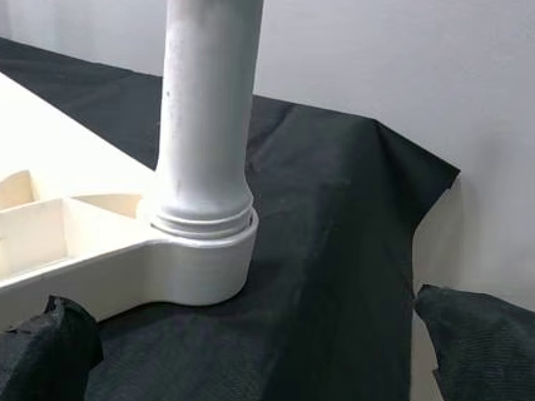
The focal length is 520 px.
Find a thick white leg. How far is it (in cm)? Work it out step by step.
Pixel: (202, 197)
Edges: (163, 94), (250, 100)
Span in pixels = sqrt((250 - 163)**2 + (100 - 94)**2) = 87 px
Physical span ~ 3.5 cm
Distance from the camera = focal length * physical span / span in pixels = 520 * 3.5 / 87 = 20.9 cm
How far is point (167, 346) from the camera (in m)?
0.223
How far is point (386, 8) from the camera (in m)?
0.483
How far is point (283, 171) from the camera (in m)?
0.407
